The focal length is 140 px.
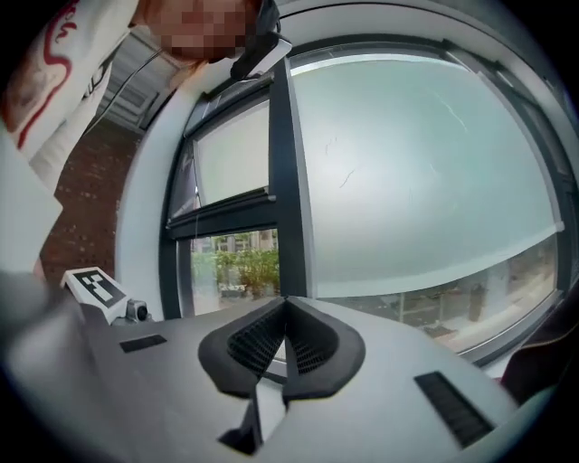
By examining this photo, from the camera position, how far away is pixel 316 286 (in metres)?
0.429

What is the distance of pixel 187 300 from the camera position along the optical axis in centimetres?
73.5

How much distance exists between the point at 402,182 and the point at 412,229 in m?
0.167

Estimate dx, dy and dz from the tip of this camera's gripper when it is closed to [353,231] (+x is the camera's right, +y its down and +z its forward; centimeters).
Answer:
(22.5, -4.4, 32.3)

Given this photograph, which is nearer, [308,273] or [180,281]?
[308,273]

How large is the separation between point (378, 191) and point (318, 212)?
0.732ft

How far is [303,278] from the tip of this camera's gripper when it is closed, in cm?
26.1

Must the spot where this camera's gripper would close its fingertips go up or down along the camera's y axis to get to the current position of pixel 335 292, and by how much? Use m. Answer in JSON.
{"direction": "down", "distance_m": 0.162}

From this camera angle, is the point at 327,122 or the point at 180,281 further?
the point at 180,281

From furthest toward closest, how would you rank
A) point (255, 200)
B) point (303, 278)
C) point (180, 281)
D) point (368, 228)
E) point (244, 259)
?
point (180, 281), point (244, 259), point (255, 200), point (368, 228), point (303, 278)

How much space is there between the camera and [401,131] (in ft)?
1.292

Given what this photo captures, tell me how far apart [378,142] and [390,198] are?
238 millimetres

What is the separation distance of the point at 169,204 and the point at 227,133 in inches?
24.99

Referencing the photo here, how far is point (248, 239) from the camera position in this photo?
0.581 metres

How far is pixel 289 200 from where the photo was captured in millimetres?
409

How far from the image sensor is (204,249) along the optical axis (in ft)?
2.310

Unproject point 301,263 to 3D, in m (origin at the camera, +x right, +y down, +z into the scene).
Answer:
(0.038, 0.094, 0.359)

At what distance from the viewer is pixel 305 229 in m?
0.394

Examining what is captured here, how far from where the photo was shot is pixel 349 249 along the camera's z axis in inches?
16.76

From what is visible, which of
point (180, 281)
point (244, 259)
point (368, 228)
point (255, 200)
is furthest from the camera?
point (180, 281)

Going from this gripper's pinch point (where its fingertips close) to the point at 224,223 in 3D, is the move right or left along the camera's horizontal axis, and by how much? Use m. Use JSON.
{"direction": "left", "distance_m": 0.245}

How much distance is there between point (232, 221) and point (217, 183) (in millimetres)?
358

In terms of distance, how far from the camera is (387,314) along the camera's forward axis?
14.01 inches

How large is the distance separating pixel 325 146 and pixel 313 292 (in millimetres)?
548

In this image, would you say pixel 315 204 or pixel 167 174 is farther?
pixel 167 174

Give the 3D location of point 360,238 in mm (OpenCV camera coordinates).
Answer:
(239, 33, 418)

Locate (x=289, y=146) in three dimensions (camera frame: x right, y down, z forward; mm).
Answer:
(6, -288, 444)
